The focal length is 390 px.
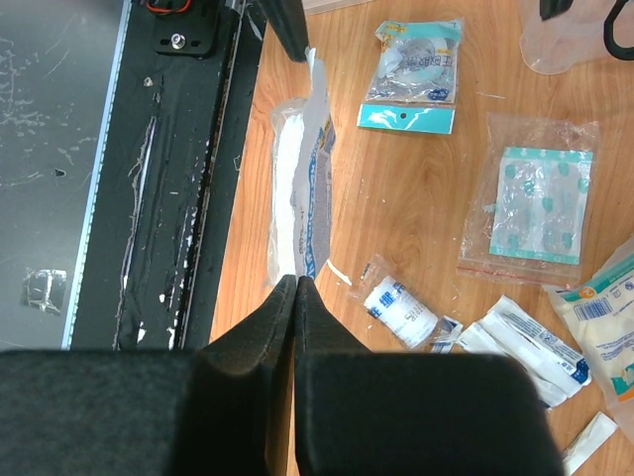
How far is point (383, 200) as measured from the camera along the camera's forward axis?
1.099ft

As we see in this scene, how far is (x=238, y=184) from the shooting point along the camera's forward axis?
368mm

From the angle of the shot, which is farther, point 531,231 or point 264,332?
point 531,231

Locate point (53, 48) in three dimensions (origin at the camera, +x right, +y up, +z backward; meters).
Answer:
(-0.291, 0.209, -0.426)

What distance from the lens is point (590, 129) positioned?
294 millimetres

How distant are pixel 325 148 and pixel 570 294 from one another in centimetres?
22.1

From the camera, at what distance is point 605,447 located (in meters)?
0.29

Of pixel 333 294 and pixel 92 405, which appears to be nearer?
pixel 92 405

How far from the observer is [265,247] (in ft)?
1.19

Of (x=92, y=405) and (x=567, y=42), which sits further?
(x=567, y=42)

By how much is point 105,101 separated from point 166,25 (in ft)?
0.34

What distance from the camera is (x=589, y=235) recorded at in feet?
0.97

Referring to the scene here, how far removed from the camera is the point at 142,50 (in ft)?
1.30

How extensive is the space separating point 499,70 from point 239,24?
0.838 ft

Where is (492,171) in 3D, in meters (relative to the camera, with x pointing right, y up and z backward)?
(0.146, 0.053, -0.314)

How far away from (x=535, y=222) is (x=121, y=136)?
39.9 cm

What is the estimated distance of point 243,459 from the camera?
0.199ft

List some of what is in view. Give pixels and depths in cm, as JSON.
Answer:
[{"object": "white gauze packet", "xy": [298, 189], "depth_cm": 15.0}]
